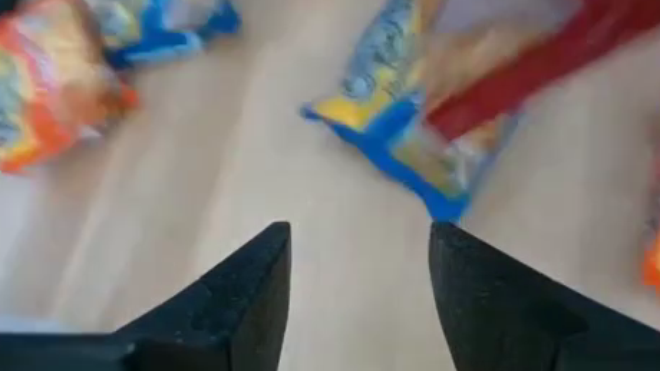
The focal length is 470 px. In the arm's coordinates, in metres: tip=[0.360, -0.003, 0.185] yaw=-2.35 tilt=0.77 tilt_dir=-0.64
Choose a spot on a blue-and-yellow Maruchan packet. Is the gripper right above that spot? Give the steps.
Blue-and-yellow Maruchan packet: at (370, 112)
Spot straight below the gripper: (375, 315)
Error right in the picture ≈ 0.005 m
Error up in the picture ≈ 0.115 m
Picture right, in the arm's axes = (cos(yaw), sin(yaw)) = (cos(-2.35), sin(-2.35)) = (-0.703, -0.711)
Picture up, in the arm's axes = (-sin(yaw), cos(yaw)) = (0.711, -0.703)
Move = error right × picture right + error up × picture up = 0.005 × (-0.703, -0.711) + 0.115 × (0.711, -0.703) = (0.078, -0.084) m
Target = tip + move = (0.360, -0.003) + (0.078, -0.084) = (0.438, -0.087) m
Length of the move = √(0.078² + (-0.084)²) = 0.115 m
Lined up (within 0.02 m)? 0.115 ≥ 0.02, so no
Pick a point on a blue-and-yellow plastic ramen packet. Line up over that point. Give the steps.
Blue-and-yellow plastic ramen packet: at (165, 9)
Spot straight below the gripper: (375, 315)
Error right in the picture ≈ -0.149 m
Error up in the picture ≈ 0.226 m
Picture right, in the arm's axes = (cos(yaw), sin(yaw)) = (cos(-2.35), sin(-2.35)) = (-0.703, -0.711)
Picture up, in the arm's axes = (-sin(yaw), cos(yaw)) = (0.711, -0.703)
Move = error right × picture right + error up × picture up = -0.149 × (-0.703, -0.711) + 0.226 × (0.711, -0.703) = (0.265, -0.053) m
Target = tip + move = (0.360, -0.003) + (0.265, -0.053) = (0.625, -0.056) m
Length of the move = √(0.265² + (-0.053)²) = 0.270 m
Lined up already (within 0.02 m)? 0.270 ≥ 0.02, so no
